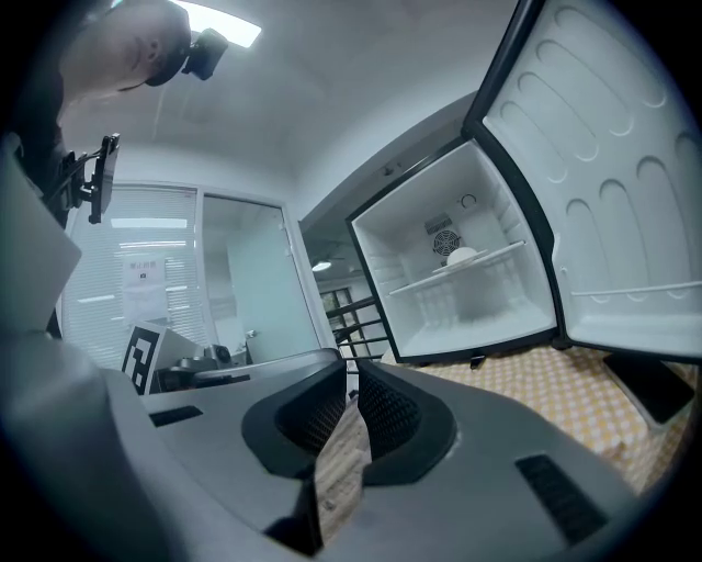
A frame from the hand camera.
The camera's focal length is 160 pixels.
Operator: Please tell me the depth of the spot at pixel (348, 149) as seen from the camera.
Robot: About 1402 millimetres
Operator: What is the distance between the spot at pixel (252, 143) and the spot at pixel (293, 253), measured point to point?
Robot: About 1569 millimetres
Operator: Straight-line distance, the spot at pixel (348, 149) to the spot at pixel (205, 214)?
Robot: About 1470 millimetres
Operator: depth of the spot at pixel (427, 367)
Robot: About 394 millimetres
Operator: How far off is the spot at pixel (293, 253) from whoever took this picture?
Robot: About 1733 millimetres
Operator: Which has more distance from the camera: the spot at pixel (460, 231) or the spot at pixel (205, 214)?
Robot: The spot at pixel (205, 214)
